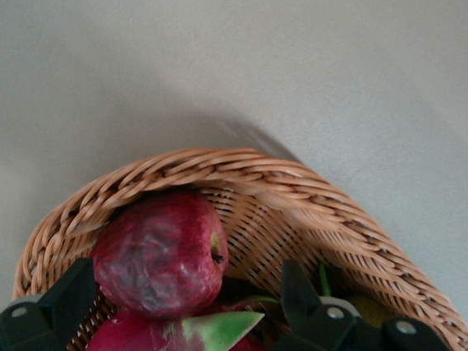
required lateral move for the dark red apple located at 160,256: Left
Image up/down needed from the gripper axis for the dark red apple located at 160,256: Up
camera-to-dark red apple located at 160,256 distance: 16.3 cm
